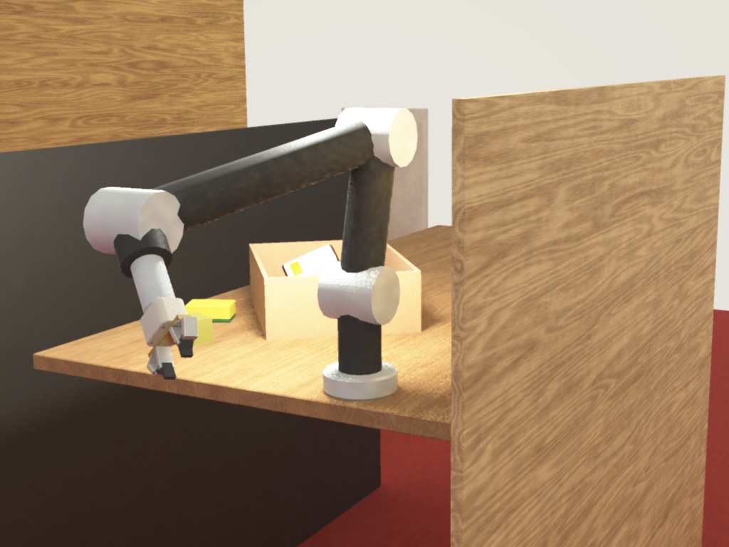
Query: Does the point at (140, 209) or the sponge seen at (213, 309) sit farther from the camera?
Result: Probably the sponge seen at (213, 309).
Query: Does the point at (636, 340) or the point at (282, 323) sit farther from the camera?
Result: Probably the point at (636, 340).
Query: Does the point at (310, 405) or the point at (190, 304) sit farther from the camera?
Result: Probably the point at (190, 304).
